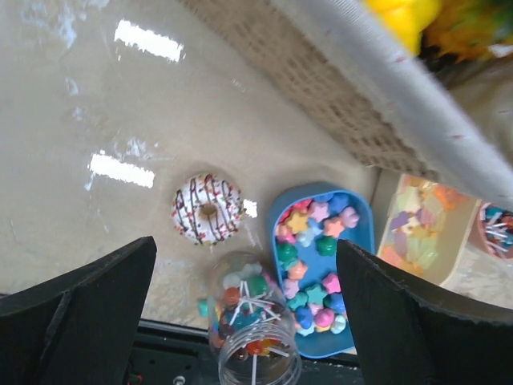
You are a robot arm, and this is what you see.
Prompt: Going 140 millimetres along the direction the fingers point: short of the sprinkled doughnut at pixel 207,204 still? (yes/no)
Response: no

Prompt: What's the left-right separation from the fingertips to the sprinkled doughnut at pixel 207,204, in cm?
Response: Probably 4.1 centimetres to the left.

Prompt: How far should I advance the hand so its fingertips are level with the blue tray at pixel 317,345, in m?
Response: Estimated 0.028 metres.

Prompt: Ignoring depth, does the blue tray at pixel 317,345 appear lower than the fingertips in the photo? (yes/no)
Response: Yes.

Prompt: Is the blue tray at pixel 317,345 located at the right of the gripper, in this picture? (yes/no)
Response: yes

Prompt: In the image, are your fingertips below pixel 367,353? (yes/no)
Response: No.

